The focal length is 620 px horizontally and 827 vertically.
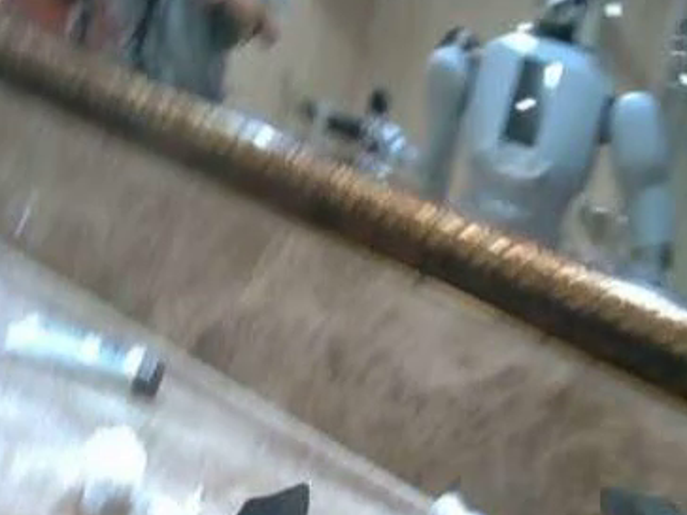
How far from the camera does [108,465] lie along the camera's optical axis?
35.8 cm

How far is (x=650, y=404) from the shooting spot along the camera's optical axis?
42.9 cm

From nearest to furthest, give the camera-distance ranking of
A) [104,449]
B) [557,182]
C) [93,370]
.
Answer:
1. [104,449]
2. [93,370]
3. [557,182]

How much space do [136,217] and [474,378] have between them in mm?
355

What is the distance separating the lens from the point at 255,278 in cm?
57.7

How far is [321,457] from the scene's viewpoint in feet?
1.690

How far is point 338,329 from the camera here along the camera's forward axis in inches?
21.26

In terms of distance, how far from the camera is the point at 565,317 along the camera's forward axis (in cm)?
45.4

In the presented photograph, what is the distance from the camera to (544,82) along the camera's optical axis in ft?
4.143

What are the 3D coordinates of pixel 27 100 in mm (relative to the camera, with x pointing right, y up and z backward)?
(-321, 119, -685)

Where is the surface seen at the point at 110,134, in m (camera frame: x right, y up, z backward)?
(-0.227, 0.090, -0.647)

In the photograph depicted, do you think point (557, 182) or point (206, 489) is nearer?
point (206, 489)

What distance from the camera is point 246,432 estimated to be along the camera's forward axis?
515 mm

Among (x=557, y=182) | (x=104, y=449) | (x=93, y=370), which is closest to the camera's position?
(x=104, y=449)

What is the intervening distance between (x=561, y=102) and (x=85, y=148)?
94.2cm

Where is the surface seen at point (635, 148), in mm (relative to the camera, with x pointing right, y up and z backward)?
(615, 174, -1228)

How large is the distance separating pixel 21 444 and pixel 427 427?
286 mm

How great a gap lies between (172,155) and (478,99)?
35.43 inches

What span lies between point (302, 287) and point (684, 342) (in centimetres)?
31.6

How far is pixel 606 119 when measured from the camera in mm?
1263

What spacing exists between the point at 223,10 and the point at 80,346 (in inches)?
58.16

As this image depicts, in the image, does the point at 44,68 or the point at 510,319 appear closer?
the point at 510,319
